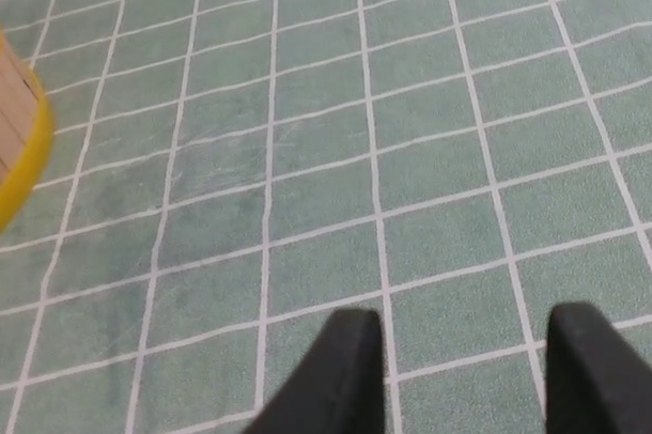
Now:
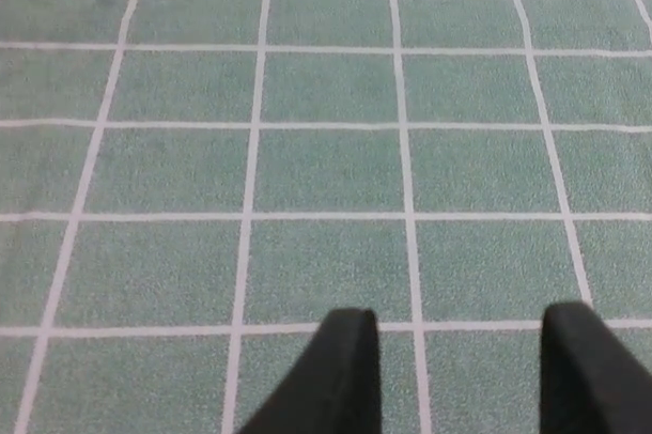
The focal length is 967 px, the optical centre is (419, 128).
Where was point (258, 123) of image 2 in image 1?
[387, 288]
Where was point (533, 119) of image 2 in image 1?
[626, 222]
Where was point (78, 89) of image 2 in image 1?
[240, 294]
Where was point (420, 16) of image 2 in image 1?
[508, 147]
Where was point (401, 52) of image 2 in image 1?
[497, 188]
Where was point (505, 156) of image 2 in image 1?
[605, 267]
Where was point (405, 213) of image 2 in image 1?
[526, 344]
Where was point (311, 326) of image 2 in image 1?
out of view
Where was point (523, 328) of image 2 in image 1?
hidden
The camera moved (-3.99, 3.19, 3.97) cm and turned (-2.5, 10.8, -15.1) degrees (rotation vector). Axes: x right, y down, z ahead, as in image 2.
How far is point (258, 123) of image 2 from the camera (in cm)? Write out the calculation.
Same point in image 1: (387, 288)
Lens distortion: small
With the camera's turn undone = (387, 288) rotated by (2.5, -10.8, 15.1) degrees = (168, 211)
Disparity in x = 168 - 258 = -90 px
Pixels from centre = 168 - 419 = -251 px
Depth = (focal length × move right - pixels from centre × move ahead) / disparity = (967 × (-3.99) - (-251) × 3.97) / (-90) = (-3858.33 - (-996.47)) / (-90) = -2861.86 / (-90) = 31.8 cm
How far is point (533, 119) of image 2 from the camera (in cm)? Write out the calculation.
Same point in image 1: (626, 222)
Lens distortion: small
With the camera's turn undone = (626, 222) rotated by (2.5, -10.8, 15.1) degrees = (417, 204)
Disparity in x = 417 - 533 = -116 px
Pixels from centre = 417 - 419 = -2 px
Depth = (focal length × move right - pixels from centre × move ahead) / disparity = (967 × (-3.99) - (-2) × 3.97) / (-116) = (-3858.33 - (-7.94)) / (-116) = -3850.39 / (-116) = 33.2 cm
